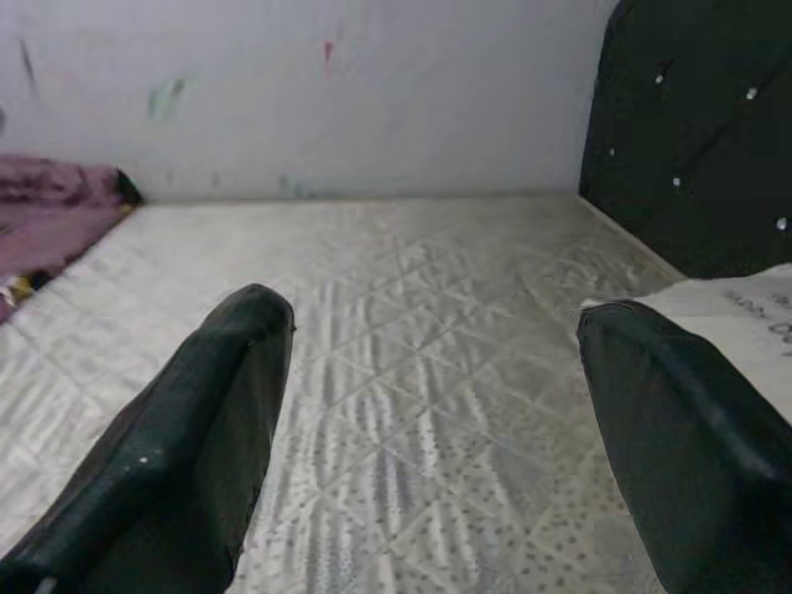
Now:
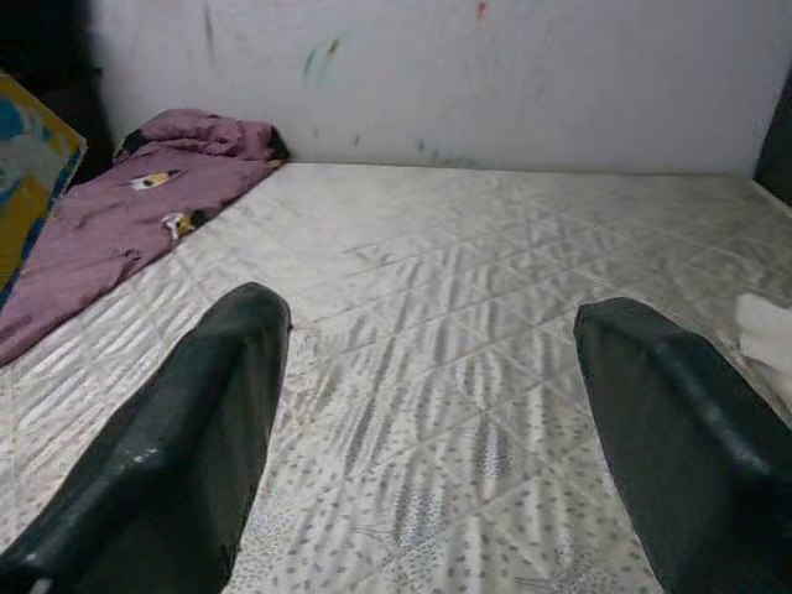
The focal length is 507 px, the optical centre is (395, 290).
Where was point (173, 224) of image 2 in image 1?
[6, 289]
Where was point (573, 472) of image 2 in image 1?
[469, 489]
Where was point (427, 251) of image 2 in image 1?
[304, 289]
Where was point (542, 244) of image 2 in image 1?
[412, 270]
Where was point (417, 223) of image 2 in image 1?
[289, 261]
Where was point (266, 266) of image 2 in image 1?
[131, 326]
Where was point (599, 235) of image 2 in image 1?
[462, 257]
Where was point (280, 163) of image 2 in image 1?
[131, 209]
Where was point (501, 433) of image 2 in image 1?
[399, 464]
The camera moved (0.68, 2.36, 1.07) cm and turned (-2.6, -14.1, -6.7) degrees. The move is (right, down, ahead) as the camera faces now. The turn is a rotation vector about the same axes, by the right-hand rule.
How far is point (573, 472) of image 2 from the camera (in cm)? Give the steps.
Match in image 1: (469, 489)
Lens distortion: small
Corrected for the turn = (469, 489) rotated by (2.6, 14.1, 6.7) degrees = (577, 490)
Parallax in y = 490 − 472 = 18 px
Pixels from centre = 490 − 290 = 200 px
Depth = (focal length × move down − pixels from centre × move ahead) / parallax = (507 × 2.36 − 200 × 1.07) / 18 = (1196.52 − 214) / 18 = 982.52 / 18 = 54.6 cm
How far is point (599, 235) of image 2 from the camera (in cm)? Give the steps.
Match in image 1: (462, 257)
Lens distortion: small
Corrected for the turn = (462, 257) rotated by (2.6, 14.1, 6.7) degrees = (601, 247)
Parallax in y = 247 − 235 = 12 px
Pixels from centre = 247 − 290 = -43 px
Depth = (focal length × move down − pixels from centre × move ahead) / parallax = (507 × 2.36 − (-43) × 1.07) / 12 = (1196.52 − (-46.01)) / 12 = 1242.53 / 12 = 103.5 cm
